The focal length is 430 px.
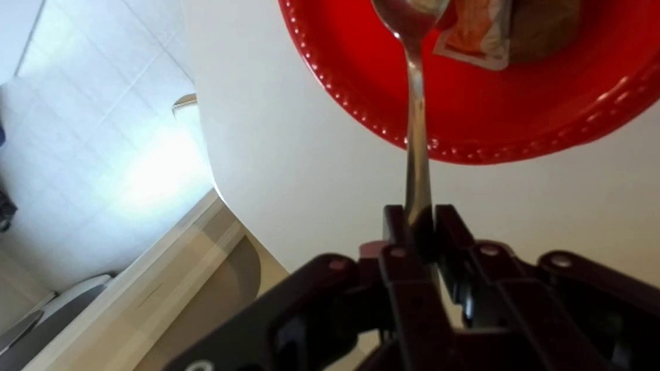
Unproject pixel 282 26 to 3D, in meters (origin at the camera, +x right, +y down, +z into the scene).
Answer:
(-0.026, -0.085, 0.231)

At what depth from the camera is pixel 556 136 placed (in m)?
0.18

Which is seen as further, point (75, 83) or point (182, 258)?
point (75, 83)

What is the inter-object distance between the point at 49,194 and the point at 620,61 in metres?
2.37

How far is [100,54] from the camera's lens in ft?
4.50

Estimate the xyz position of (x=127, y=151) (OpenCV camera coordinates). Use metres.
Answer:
(-0.748, -0.128, 1.623)

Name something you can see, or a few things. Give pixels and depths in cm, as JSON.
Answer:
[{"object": "packet", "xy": [476, 19], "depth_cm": 17.1}, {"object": "bowl", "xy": [513, 107], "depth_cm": 18.8}, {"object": "spoon", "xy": [416, 101], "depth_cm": 16.7}]

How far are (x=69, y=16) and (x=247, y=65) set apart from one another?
1.38 m

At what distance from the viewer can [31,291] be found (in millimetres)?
2697

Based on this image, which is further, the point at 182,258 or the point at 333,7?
the point at 182,258

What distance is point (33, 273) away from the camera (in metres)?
2.78

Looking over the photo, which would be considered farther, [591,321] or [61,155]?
[61,155]

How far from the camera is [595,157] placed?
202 mm

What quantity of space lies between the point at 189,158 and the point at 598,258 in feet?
4.70

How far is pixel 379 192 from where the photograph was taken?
0.894 ft

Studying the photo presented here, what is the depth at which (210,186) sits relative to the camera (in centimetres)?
156.6

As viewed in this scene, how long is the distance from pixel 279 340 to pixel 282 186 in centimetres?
21.6

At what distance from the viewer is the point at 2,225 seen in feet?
7.63
